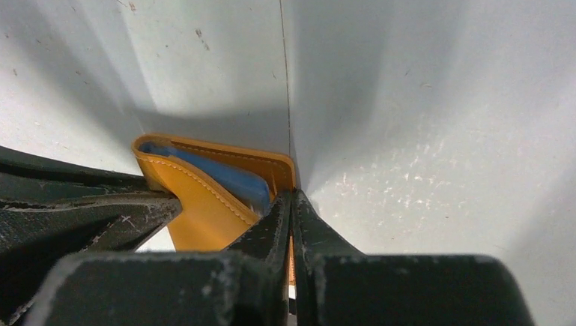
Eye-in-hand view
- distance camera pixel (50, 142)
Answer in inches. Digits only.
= 7.3
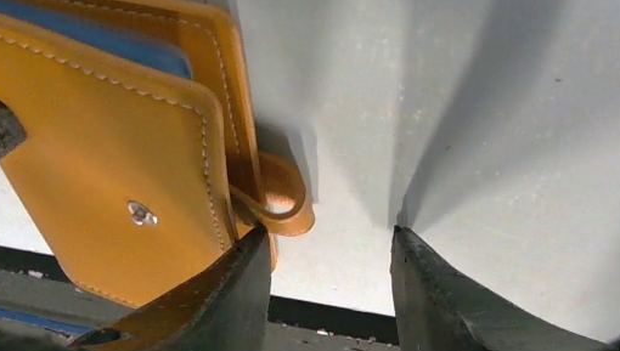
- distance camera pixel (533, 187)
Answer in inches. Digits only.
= 4.8
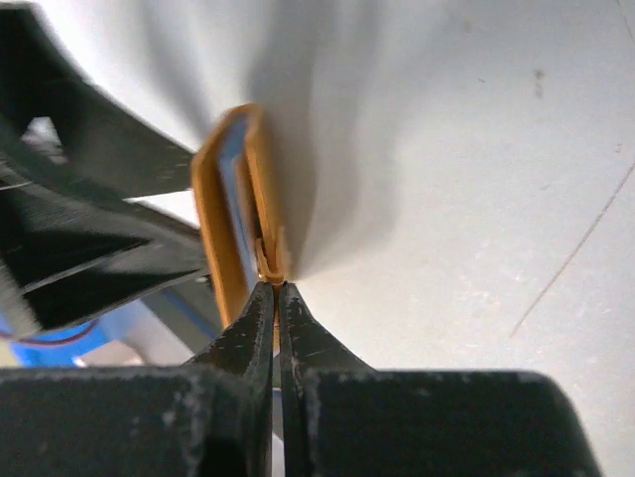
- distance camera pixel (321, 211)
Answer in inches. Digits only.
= 8.1
